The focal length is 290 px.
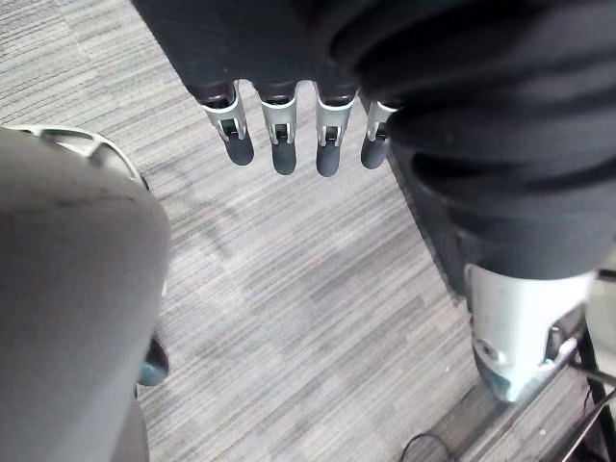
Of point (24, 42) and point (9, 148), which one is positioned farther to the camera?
point (24, 42)

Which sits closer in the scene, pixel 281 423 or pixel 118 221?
pixel 118 221

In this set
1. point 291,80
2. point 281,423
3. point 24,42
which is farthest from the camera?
point 281,423

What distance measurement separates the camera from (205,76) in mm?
99

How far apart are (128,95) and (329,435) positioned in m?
0.854

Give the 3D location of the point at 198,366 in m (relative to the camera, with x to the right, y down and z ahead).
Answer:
(-0.243, 0.262, 0.603)

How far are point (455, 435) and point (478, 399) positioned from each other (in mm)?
122

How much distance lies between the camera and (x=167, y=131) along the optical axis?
572mm

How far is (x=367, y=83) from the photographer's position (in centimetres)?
7.0

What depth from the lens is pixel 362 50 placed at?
65 millimetres

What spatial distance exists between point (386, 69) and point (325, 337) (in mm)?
691

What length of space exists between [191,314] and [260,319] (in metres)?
0.142

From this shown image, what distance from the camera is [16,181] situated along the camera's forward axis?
0.363 ft

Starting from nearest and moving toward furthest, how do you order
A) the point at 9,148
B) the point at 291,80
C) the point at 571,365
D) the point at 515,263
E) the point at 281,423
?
the point at 515,263 < the point at 291,80 < the point at 9,148 < the point at 281,423 < the point at 571,365

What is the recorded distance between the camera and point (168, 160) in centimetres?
57.6

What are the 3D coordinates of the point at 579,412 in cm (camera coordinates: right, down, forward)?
(94.6, 62.3, 103.9)

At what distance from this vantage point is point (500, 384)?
0.102 meters

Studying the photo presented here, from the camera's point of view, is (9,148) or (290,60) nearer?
(290,60)

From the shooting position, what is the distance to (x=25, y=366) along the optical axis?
90 millimetres

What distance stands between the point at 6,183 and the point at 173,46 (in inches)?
3.31

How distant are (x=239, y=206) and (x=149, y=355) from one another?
0.329 metres

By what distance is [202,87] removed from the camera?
0.107 m

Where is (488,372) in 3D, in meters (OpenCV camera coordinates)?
(0.060, 0.046, 0.102)
